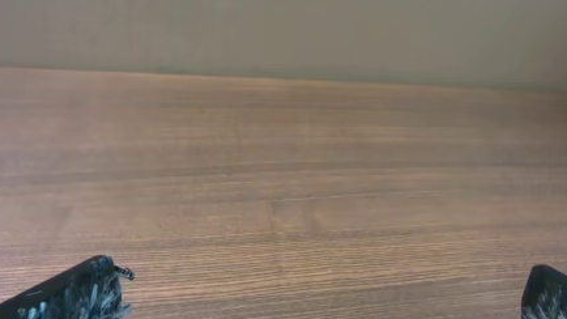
Question: Find the depth of the spot at pixel 194,187. Round it. Answer in a sentence.
Answer: The z-distance from the camera to the spot at pixel 194,187 is 40 centimetres.

Question: Find the depth of the spot at pixel 416,191. Round it. Answer in a sentence.
Answer: The z-distance from the camera to the spot at pixel 416,191 is 42 centimetres.

Question: Find the depth of the spot at pixel 551,43. Round it. Answer in a sentence.
Answer: The z-distance from the camera to the spot at pixel 551,43 is 67 centimetres.

Question: Find the depth of the spot at pixel 519,246. Round it. Answer in a sentence.
Answer: The z-distance from the camera to the spot at pixel 519,246 is 37 centimetres.

Question: Find the depth of the spot at pixel 474,288. Round it. Answer in a sentence.
Answer: The z-distance from the camera to the spot at pixel 474,288 is 32 centimetres.

Question: Find the depth of the spot at pixel 371,296. Round it. Answer in a sentence.
Answer: The z-distance from the camera to the spot at pixel 371,296 is 31 centimetres.

Question: Guess how far the spot at pixel 81,89 is from the lens. Round it. Answer in a sentence.
Answer: The spot at pixel 81,89 has a depth from the camera of 54 centimetres.

